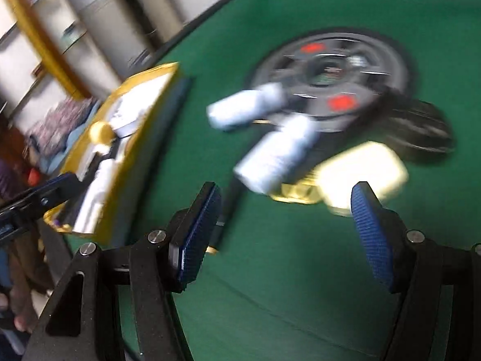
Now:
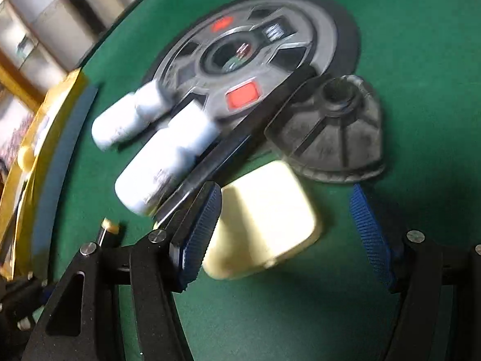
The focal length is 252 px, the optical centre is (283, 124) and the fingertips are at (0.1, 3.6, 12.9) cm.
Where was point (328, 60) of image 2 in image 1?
[403, 87]
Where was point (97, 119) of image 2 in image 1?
[215, 105]
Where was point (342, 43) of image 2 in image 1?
[411, 76]
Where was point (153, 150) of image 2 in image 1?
[275, 136]
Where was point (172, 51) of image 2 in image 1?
[269, 61]
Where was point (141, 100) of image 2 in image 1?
[266, 95]
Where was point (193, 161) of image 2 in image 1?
[304, 151]
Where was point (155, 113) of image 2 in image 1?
[273, 107]
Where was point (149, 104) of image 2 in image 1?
[274, 99]
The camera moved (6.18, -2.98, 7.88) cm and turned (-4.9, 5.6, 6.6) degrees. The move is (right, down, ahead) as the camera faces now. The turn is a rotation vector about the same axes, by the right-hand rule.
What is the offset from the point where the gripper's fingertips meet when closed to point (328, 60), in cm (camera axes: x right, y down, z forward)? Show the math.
In image 1: (403, 87)
Lens distortion: too large to triangulate
Estimated depth ≈ 17.9 cm
Right of the camera ≈ 3.3 cm
Down from the camera ≈ -4.7 cm
From the fingertips = (right, down, depth) - fingertips = (3.3, -4.7, 17.9) - (0.1, 3.6, 12.9) = (3.2, -8.3, 5.0) cm
Would closing now pinch that exact spot? no
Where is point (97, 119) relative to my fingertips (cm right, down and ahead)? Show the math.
In image 1: (215, 105)
Lens distortion: too large to triangulate
Estimated depth ≈ 18.0 cm
Right of the camera ≈ -16.6 cm
Down from the camera ≈ -0.4 cm
From the fingertips = (right, down, depth) - fingertips = (-16.6, -0.4, 18.0) - (0.1, 3.6, 12.9) = (-16.7, -4.0, 5.1) cm
Would closing now pinch that exact spot? no
